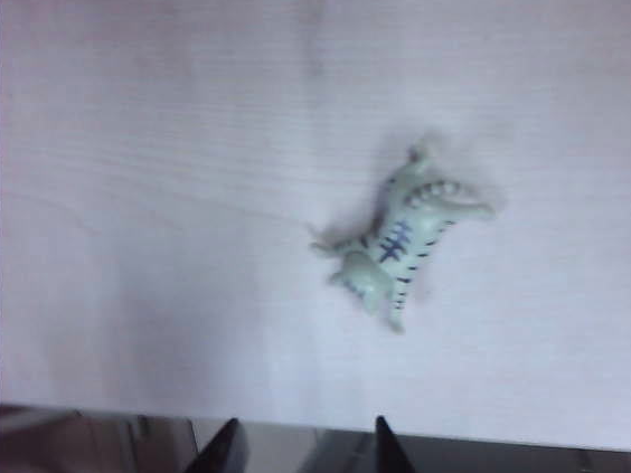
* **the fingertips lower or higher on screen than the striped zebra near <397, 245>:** lower
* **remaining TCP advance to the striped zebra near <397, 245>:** 3 inches
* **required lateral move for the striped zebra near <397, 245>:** right
